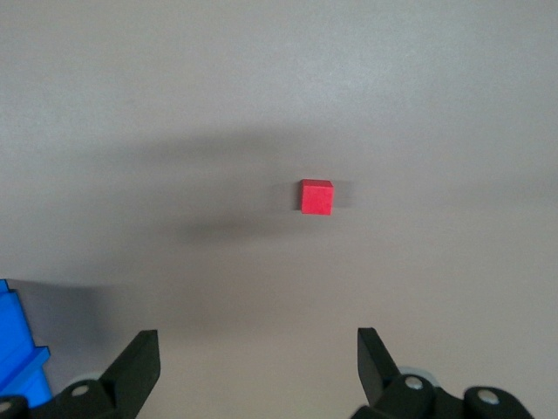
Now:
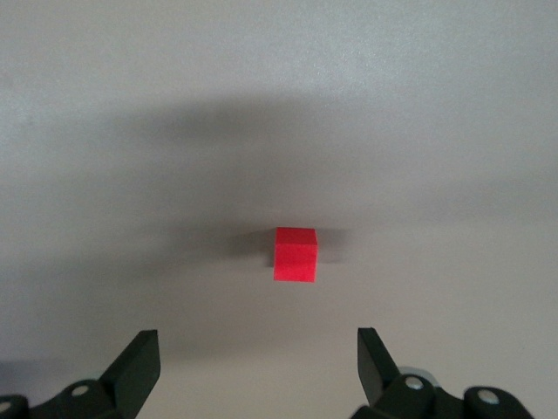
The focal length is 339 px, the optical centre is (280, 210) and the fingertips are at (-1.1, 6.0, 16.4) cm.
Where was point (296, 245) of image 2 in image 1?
[317, 187]
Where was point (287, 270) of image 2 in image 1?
[310, 205]
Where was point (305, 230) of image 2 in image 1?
[323, 180]
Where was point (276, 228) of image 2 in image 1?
[301, 179]
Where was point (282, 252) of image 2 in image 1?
[307, 192]
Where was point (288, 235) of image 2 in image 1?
[310, 182]
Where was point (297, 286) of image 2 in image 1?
[318, 219]
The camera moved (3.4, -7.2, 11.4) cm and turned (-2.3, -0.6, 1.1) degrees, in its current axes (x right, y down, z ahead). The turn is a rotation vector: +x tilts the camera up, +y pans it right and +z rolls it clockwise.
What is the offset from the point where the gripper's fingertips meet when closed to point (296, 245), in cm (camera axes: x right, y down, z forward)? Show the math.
In image 1: (317, 187)
Lens distortion: small
With the camera's turn undone = (317, 187) rotated by (2.3, 0.6, -1.1) degrees = (320, 173)
Disparity in y = 173 - 245 = -72 px
Pixels from centre = 173 - 210 = -37 px
Depth = (focal length * move down - pixels from centre * move ahead) / disparity = (339 * (-7.2) - (-37) * 11.4) / (-72) = (-2440.8 - (-421.8)) / (-72) = -2019 / (-72) = 28.0 cm
Right of the camera = (x - centre x) * depth / focal length = (296 - 280) * 28.0 / 339 = 1.3 cm
Down from the camera = (y - centre y) * depth / focal length = (245 - 210) * 28.0 / 339 = 2.9 cm
Offset = (right, down, depth) - fingertips = (1.3, 2.9, 28.0) - (-1.1, 6.0, 16.4) = (2.4, -3.1, 11.6) cm
If I closed now, would that point be between the fingertips? no
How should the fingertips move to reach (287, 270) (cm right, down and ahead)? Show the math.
In image 1: (310, 205)
Lens distortion: small
With the camera's turn undone = (310, 205) rotated by (2.3, 0.6, -1.1) degrees = (313, 191)
Disparity in y = 191 - 270 = -79 px
Pixels from centre = 191 - 210 = -19 px
Depth = (focal length * move down - pixels from centre * move ahead) / disparity = (339 * (-7.2) - (-19) * 11.4) / (-79) = (-2440.8 - (-216.6)) / (-79) = -2224.2 / (-79) = 28.2 cm
Right of the camera = (x - centre x) * depth / focal length = (287 - 280) * 28.2 / 339 = 0.6 cm
Down from the camera = (y - centre y) * depth / focal length = (270 - 210) * 28.2 / 339 = 5.0 cm
Offset = (right, down, depth) - fingertips = (0.6, 5.0, 28.2) - (-1.1, 6.0, 16.4) = (1.7, -1.0, 11.8) cm
If I closed now, would that point be between the fingertips? no
